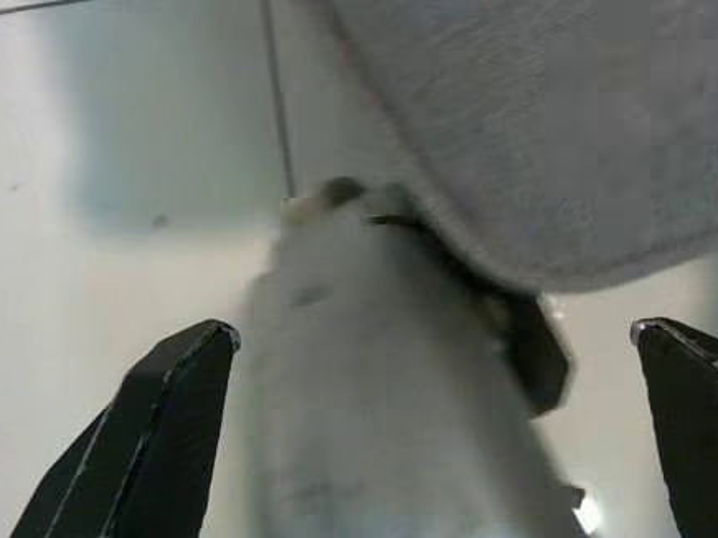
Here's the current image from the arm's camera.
Comparing the surface at (12, 269) with the surface at (717, 477), the nearer to the camera is the surface at (717, 477).
In this image, the depth of the surface at (18, 380) is roughly 544 millimeters.
The distance from the camera to the surface at (85, 334) is 538 millimeters.
